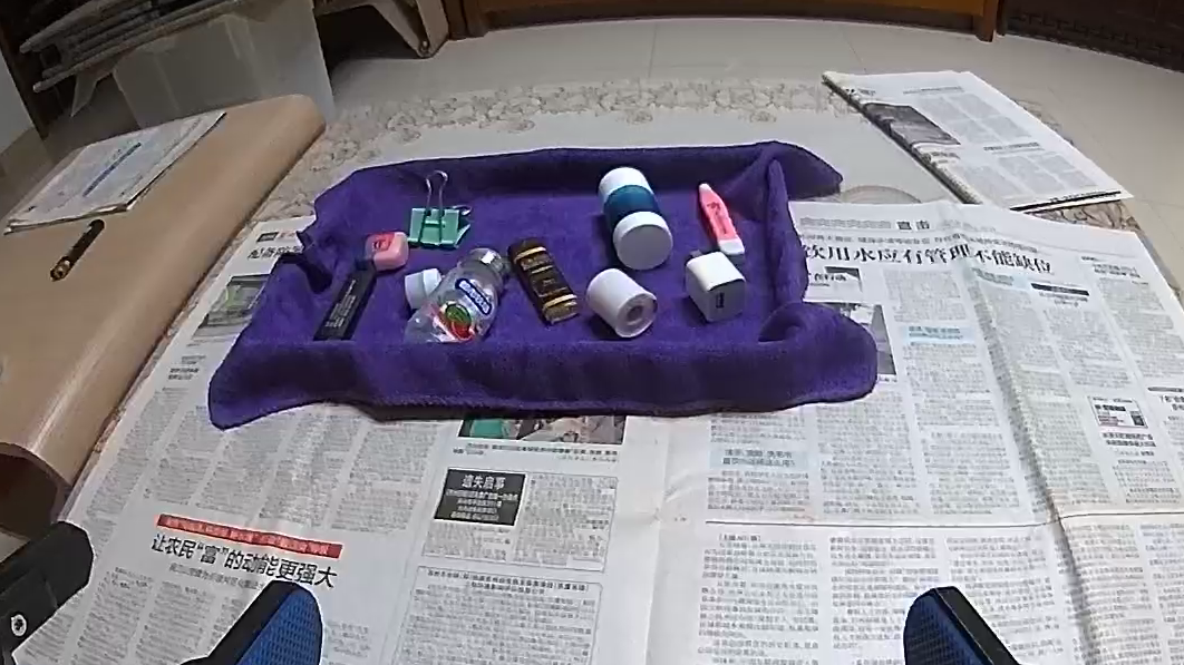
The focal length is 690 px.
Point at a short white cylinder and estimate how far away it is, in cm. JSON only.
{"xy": [621, 303], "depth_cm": 37.7}
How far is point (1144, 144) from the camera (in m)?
1.393
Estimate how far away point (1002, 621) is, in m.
0.261
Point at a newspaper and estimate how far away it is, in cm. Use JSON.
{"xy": [992, 153], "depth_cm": 52.0}
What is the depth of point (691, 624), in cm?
28.1
